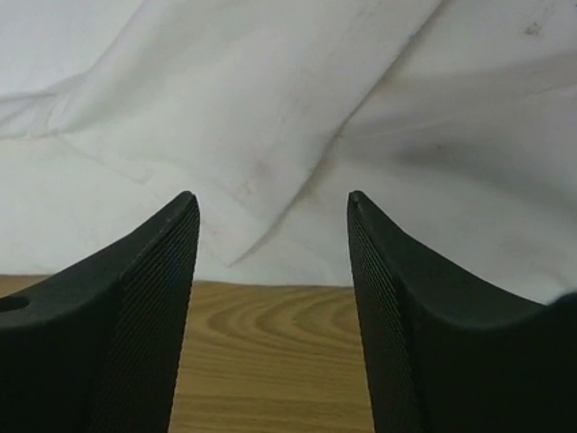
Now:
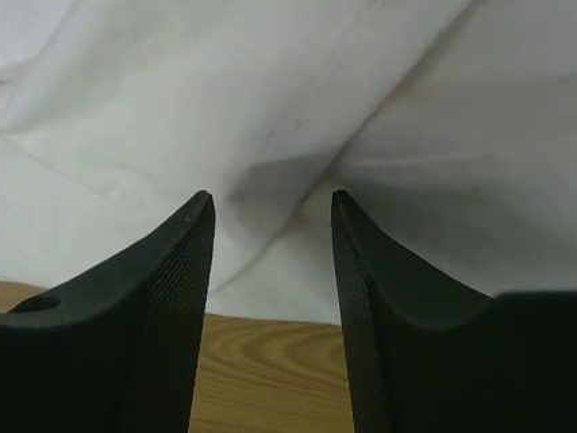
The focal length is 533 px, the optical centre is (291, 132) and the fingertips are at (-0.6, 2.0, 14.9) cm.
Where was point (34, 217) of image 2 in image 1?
[77, 210]
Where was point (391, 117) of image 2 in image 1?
[377, 100]
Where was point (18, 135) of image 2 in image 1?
[72, 135]
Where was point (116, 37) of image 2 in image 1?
[162, 49]
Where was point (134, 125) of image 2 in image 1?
[172, 120]
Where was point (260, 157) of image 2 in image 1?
[275, 140]
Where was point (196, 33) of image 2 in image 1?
[227, 41]
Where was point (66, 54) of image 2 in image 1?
[121, 64]
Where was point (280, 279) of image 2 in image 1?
[291, 247]
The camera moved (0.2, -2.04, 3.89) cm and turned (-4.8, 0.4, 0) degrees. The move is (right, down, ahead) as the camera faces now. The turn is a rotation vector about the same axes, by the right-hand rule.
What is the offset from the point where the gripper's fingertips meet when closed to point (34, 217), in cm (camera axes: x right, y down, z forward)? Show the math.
In image 1: (77, 210)
Lens distortion: small
With the camera's turn undone = (77, 210) rotated by (4.8, -0.4, 0) degrees = (75, 165)
Shift in y = 165 - 217 = -52 px
Pixels from centre = 165 - 132 = 33 px
Depth = (focal length * move down - pixels from centre * move ahead) / shift = (533 * (-2.04) - 33 * 3.89) / (-52) = (-1087.32 - 128.37) / (-52) = -1215.69 / (-52) = 23.4 cm
Right of the camera ≈ -11.5 cm
Down from the camera ≈ 3.8 cm
From the fingertips = (right, down, depth) - fingertips = (-11.5, 3.8, 23.4) - (-0.6, 2.0, 14.9) = (-10.9, 1.8, 8.5) cm
If I closed now, would that point be between the fingertips? no
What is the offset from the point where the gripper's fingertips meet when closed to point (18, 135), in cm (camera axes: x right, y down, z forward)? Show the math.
In image 1: (72, 135)
Lens distortion: small
With the camera's turn undone = (72, 135) rotated by (4.8, -0.4, 0) degrees = (67, 90)
Shift in x = 67 - 18 = 49 px
Pixels from centre = 67 - 291 = -224 px
Depth = (focal length * move right - pixels from centre * move ahead) / shift = (533 * 0.2 - (-224) * 3.89) / 49 = (106.6 - (-871.36)) / 49 = 977.96 / 49 = 20.0 cm
Right of the camera ≈ -10.4 cm
Down from the camera ≈ 0.1 cm
From the fingertips = (right, down, depth) - fingertips = (-10.4, 0.1, 20.0) - (-0.6, 2.0, 14.9) = (-9.8, -1.9, 5.1) cm
If I closed now, would that point be between the fingertips? no
